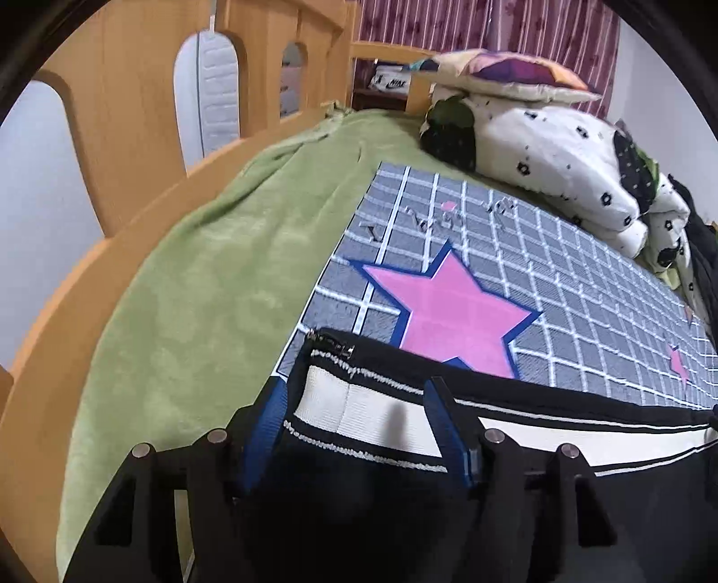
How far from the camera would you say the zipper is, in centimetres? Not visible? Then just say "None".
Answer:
14.8 centimeters
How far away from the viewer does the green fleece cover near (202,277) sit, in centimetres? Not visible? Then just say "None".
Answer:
19.6 centimeters
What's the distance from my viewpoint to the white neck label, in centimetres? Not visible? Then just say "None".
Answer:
None
